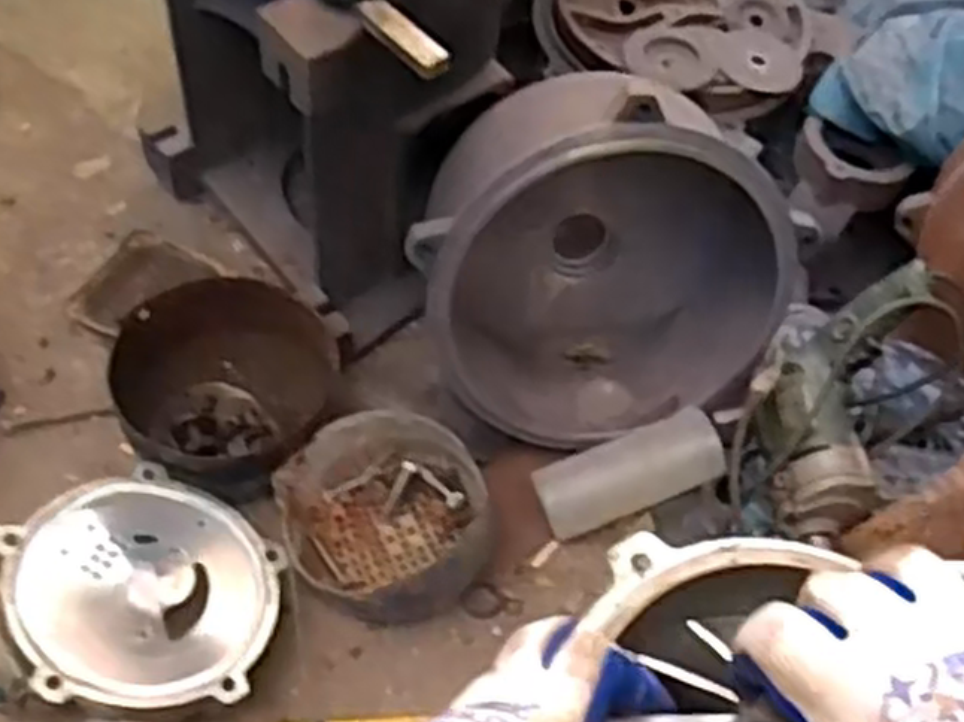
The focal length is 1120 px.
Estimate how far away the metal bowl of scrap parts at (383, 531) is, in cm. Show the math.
Opposite edges: (278, 514), (496, 514)
Actual size ≈ 18.5 cm
Apparent size = 496 − 278 = 218 px
Distance from the camera = focal length × actual size ÷ apparent size = 1120 × 18.5 ÷ 218 = 95.0 cm
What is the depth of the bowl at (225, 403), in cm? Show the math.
Opposite edges: (106, 380), (343, 380)
Actual size ≈ 21.1 cm
Apparent size = 343 − 106 = 237 px
Distance from the camera = focal length × actual size ÷ apparent size = 1120 × 21.1 ÷ 237 = 99.7 cm
